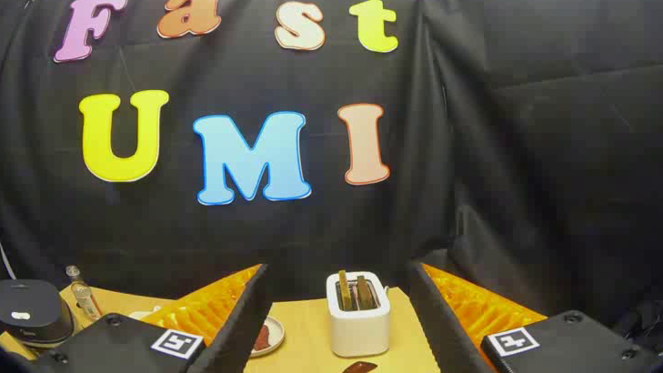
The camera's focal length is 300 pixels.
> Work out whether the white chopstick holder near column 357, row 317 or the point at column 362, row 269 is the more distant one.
The point at column 362, row 269
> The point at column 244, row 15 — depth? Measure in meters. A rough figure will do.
0.87 m
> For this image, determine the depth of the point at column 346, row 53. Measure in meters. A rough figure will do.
1.01 m
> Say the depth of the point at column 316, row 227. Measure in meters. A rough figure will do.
1.00 m
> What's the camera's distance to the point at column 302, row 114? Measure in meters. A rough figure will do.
0.97 m
